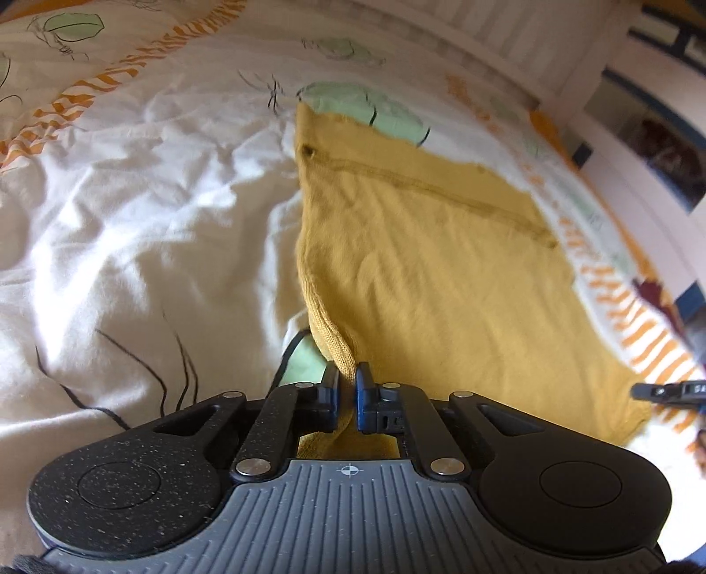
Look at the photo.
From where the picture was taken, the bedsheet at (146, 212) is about 188 millimetres away.
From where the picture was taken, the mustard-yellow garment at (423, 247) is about 282 millimetres away.
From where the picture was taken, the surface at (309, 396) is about 100 millimetres away.
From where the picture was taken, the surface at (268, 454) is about 63 millimetres away.
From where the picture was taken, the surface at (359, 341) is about 191 millimetres away.
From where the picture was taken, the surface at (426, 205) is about 331 millimetres away.
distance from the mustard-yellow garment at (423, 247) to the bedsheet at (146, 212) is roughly 224 millimetres
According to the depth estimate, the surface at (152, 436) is 64 millimetres from the camera.
